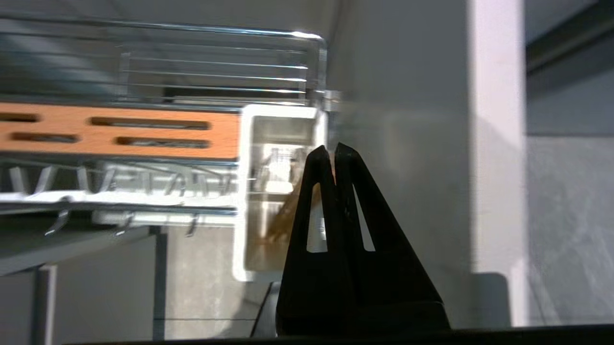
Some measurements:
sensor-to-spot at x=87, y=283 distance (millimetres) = 477
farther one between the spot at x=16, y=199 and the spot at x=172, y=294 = spot at x=172, y=294
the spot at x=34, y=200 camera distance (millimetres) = 353
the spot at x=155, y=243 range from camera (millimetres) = 748
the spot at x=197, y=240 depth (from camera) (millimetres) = 774
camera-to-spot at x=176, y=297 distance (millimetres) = 790
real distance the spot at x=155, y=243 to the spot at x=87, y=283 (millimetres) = 272
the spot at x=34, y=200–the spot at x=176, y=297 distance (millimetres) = 521
